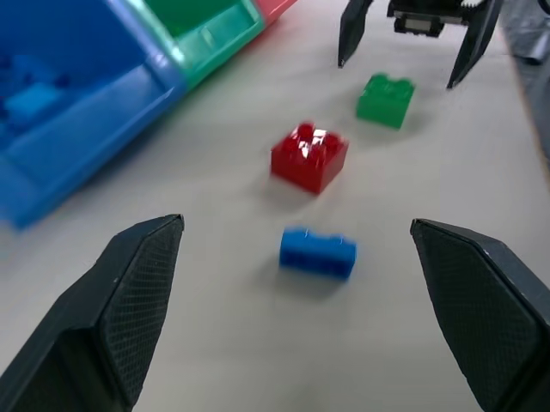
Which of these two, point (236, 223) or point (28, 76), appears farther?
point (28, 76)

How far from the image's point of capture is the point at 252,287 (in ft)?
0.467

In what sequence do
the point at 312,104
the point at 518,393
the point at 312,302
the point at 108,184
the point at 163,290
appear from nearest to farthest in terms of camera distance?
the point at 518,393, the point at 163,290, the point at 312,302, the point at 108,184, the point at 312,104

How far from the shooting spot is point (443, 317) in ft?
0.275

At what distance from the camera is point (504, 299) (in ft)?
0.209

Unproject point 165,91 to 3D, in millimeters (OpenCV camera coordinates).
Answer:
(-62, -66, 190)

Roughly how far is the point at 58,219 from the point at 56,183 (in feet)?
0.103

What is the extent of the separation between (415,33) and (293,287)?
24.0cm

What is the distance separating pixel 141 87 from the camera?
0.180m

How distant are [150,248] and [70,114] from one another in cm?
11.2

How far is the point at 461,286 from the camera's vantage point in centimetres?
7.6

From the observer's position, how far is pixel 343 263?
139mm

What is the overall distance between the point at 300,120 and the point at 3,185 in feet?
0.546

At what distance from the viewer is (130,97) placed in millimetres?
174

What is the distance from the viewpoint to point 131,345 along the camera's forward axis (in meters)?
0.065

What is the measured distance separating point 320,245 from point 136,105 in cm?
11.9

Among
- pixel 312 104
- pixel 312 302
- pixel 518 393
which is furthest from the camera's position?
pixel 312 104

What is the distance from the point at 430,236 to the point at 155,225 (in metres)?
0.073

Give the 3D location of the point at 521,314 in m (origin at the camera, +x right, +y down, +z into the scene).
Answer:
(0.044, 0.019, 0.060)

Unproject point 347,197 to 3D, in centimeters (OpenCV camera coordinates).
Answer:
(3.9, -0.5, 18.1)

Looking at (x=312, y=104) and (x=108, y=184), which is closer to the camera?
(x=108, y=184)

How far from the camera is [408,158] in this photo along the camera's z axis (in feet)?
0.664

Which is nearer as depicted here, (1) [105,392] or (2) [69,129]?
(1) [105,392]
